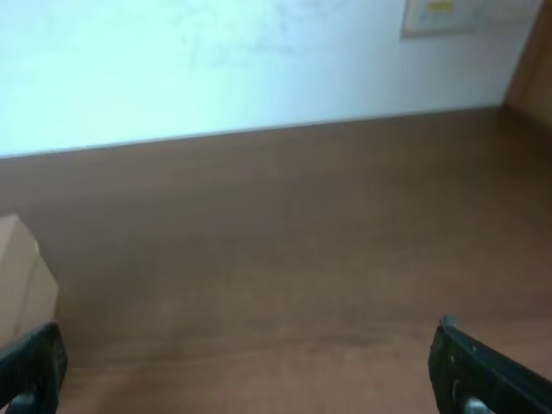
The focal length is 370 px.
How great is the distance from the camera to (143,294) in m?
0.365

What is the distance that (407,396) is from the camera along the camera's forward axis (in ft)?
0.961

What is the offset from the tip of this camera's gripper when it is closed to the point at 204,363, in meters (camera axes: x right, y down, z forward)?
(-0.054, 0.098, 0.216)

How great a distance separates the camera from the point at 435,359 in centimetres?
9.7

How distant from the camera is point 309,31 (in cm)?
56.9

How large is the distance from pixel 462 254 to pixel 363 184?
15.3 cm

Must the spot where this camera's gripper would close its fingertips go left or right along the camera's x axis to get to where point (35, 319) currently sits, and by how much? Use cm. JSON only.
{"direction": "left", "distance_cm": 19.5}

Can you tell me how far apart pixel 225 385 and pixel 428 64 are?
0.591m

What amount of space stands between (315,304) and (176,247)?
0.553 feet

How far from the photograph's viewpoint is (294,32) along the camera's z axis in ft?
1.857

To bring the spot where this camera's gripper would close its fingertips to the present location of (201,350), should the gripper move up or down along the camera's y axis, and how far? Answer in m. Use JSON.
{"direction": "down", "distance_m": 0.090}

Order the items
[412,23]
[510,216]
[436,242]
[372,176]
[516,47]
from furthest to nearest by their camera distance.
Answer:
[516,47] → [412,23] → [372,176] → [510,216] → [436,242]

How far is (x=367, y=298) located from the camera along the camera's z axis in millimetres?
365

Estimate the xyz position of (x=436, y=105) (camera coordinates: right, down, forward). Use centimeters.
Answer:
(28.8, -18.4, 69.3)

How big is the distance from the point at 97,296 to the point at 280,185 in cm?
26.5

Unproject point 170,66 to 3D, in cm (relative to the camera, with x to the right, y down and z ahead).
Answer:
(-16.1, -21.6, 55.9)

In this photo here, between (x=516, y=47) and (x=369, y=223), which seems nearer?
(x=369, y=223)

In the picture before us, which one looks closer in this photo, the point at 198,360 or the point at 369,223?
the point at 198,360

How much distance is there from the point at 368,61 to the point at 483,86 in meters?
0.231

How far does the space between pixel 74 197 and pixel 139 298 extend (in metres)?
0.222

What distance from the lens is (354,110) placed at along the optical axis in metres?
0.669

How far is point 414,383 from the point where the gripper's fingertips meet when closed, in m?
0.258

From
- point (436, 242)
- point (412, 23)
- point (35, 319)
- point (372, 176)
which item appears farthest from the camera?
point (412, 23)

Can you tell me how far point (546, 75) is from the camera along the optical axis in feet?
2.087

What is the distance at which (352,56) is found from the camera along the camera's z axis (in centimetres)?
60.7

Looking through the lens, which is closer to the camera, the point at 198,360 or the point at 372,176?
the point at 198,360

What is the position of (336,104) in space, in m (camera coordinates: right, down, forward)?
(0.103, -0.178, 0.652)
